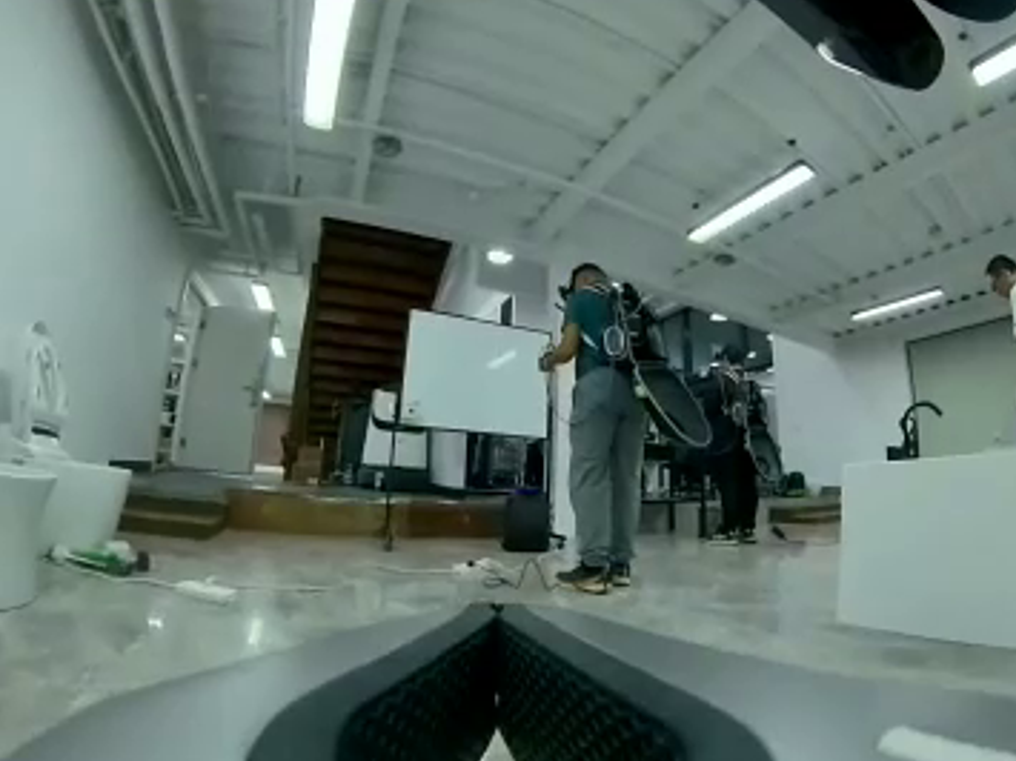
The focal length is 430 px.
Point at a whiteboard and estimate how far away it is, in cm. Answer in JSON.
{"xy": [470, 376], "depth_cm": 311.9}
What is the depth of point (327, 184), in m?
3.245
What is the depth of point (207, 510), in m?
2.448
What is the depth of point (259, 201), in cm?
302.5
